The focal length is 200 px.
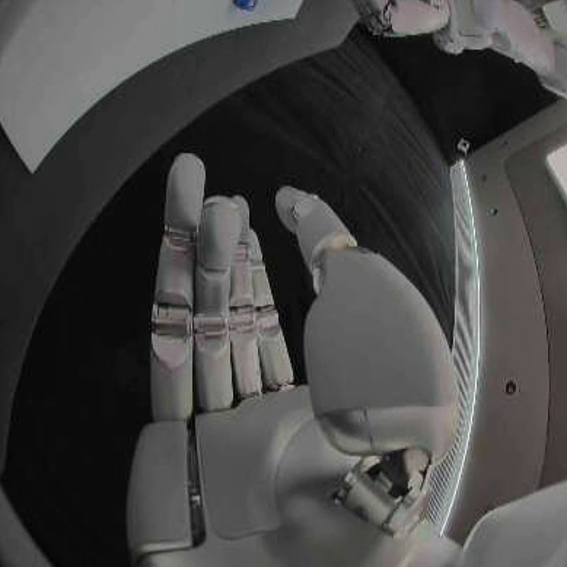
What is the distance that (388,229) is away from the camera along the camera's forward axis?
100.4 centimetres

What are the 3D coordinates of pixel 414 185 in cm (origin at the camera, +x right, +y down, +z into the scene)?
(106.6, -63.5, 129.7)

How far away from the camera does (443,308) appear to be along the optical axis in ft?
4.101

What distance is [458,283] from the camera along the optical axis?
4.792ft

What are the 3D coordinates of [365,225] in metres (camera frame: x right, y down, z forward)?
(0.408, -0.233, 0.910)

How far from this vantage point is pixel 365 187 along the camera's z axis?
3.141 ft

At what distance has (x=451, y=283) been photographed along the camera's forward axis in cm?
140.6

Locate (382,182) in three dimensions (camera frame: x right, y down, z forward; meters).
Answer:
(0.611, -0.498, 1.053)

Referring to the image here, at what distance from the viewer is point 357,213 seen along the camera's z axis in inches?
35.29

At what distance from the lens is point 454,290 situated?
1428 mm

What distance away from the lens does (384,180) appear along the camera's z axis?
3.509ft

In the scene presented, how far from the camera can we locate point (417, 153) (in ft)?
4.836
